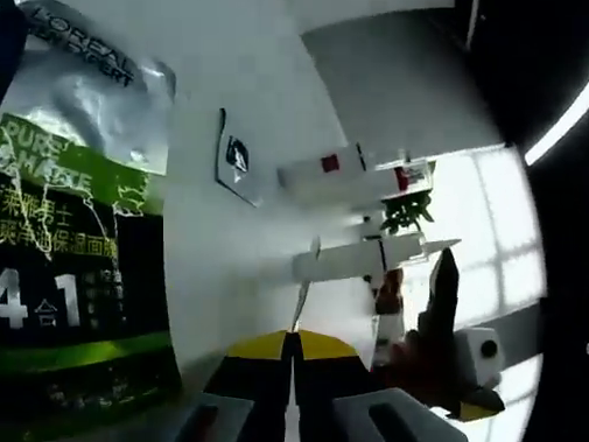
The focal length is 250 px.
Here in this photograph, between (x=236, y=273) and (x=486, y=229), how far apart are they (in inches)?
100.21

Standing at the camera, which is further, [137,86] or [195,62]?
[195,62]

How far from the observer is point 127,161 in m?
0.089

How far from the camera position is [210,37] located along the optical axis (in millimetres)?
173

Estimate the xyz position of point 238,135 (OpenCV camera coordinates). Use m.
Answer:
(-0.047, -0.071, 0.195)

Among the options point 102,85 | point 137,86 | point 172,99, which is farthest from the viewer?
point 172,99

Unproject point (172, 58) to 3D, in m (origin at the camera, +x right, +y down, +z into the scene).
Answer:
(-0.081, -0.108, 0.123)

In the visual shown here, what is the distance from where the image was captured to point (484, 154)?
72.77 inches

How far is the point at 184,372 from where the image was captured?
0.305ft

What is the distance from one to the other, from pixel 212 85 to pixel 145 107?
84mm

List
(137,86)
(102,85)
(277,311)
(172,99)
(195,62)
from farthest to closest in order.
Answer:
(277,311) > (195,62) > (172,99) > (137,86) > (102,85)

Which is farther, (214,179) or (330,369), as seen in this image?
(214,179)

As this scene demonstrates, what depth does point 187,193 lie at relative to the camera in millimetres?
126

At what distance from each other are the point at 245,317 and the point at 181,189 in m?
0.093

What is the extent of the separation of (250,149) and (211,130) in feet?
0.184

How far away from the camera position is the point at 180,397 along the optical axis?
0.084 meters

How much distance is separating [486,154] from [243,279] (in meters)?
2.668

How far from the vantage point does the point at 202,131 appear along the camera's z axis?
0.149m

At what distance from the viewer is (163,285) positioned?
0.097 m

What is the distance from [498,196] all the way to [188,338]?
269.3cm

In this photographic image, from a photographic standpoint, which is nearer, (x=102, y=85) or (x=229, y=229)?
(x=102, y=85)

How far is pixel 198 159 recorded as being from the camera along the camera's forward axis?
0.141 metres

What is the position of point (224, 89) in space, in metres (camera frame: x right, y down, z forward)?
(-0.060, -0.114, 0.186)
